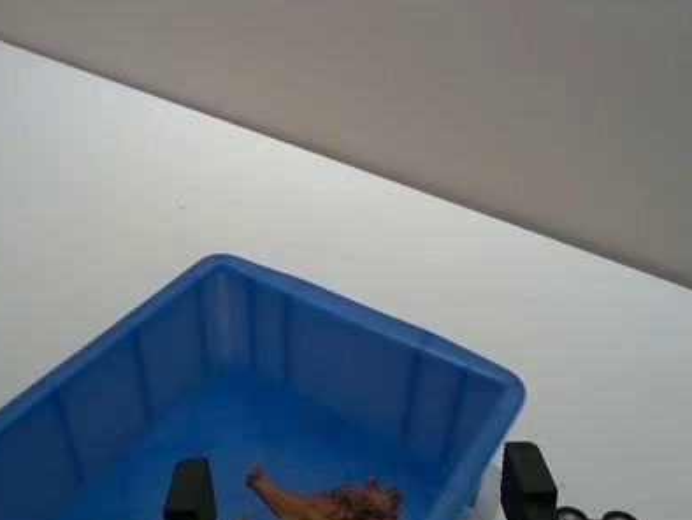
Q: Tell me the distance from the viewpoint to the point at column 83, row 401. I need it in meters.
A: 0.304 m
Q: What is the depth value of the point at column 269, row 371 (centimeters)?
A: 38.6 cm
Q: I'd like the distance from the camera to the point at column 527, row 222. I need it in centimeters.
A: 55.2 cm
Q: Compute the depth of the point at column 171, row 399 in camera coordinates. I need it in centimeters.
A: 36.4 cm
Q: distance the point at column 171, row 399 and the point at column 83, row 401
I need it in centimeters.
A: 6.6 cm
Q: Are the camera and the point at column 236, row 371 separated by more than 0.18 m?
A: Yes
